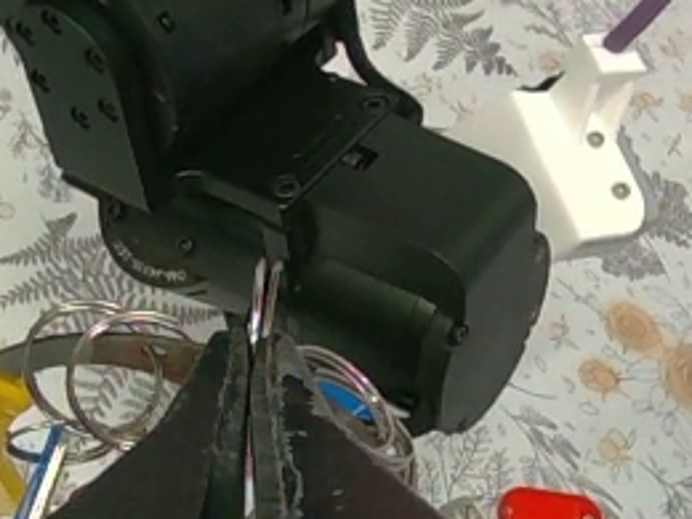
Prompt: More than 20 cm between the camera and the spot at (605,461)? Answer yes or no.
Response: yes

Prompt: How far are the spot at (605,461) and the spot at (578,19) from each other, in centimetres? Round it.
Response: about 30 cm

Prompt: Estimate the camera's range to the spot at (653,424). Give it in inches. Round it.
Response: about 21 in

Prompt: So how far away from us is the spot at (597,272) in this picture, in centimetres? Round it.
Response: about 56 cm

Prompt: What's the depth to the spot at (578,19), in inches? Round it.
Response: about 26 in

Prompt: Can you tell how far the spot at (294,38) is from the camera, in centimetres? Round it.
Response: about 26 cm

